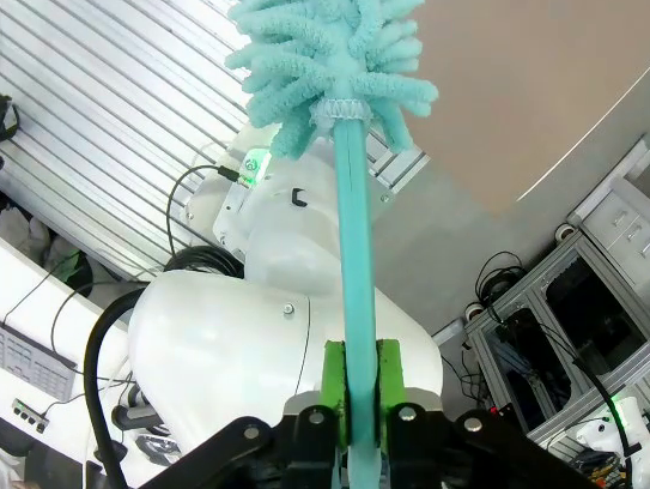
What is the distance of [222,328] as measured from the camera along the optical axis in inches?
10.84

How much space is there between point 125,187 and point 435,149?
0.430 metres

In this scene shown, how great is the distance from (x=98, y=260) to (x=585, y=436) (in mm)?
1163

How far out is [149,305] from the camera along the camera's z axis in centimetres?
26.5

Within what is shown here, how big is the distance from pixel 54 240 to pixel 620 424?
1245 millimetres

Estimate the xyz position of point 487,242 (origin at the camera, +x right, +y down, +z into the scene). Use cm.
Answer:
(51.7, -0.5, 132.5)

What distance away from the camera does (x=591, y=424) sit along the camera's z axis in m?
0.884

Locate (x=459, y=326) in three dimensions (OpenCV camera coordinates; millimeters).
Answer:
(477, 293, 1492)

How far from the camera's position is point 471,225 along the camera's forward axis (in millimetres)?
1292

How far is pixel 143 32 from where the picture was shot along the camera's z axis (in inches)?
19.29

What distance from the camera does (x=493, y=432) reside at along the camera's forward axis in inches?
3.61

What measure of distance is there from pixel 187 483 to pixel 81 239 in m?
0.665

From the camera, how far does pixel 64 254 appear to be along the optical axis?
62.4cm

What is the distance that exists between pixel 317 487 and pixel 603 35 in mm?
504

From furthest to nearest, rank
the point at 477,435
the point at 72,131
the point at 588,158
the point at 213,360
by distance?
the point at 588,158
the point at 72,131
the point at 213,360
the point at 477,435

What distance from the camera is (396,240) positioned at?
1327 mm

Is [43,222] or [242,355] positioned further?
[43,222]

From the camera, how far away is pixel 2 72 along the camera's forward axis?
1.600 ft

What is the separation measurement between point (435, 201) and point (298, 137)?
117.4 centimetres

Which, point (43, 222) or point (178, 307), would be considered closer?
point (178, 307)

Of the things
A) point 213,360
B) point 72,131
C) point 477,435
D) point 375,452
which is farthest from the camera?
point 72,131

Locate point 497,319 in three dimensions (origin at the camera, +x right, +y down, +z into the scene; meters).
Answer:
(0.570, 0.248, 1.357)

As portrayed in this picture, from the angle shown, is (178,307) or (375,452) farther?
(178,307)
